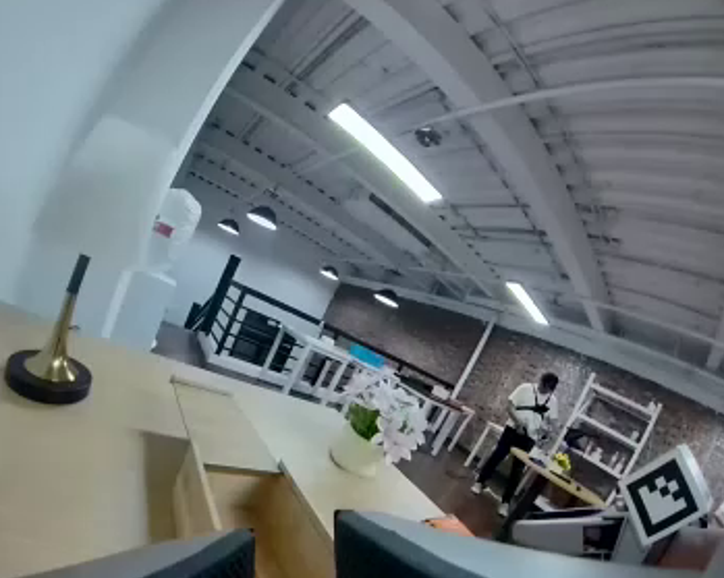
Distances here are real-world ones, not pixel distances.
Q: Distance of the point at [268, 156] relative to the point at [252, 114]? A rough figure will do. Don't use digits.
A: Ninety-five centimetres
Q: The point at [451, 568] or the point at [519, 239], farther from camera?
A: The point at [519, 239]
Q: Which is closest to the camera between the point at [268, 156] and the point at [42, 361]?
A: The point at [42, 361]
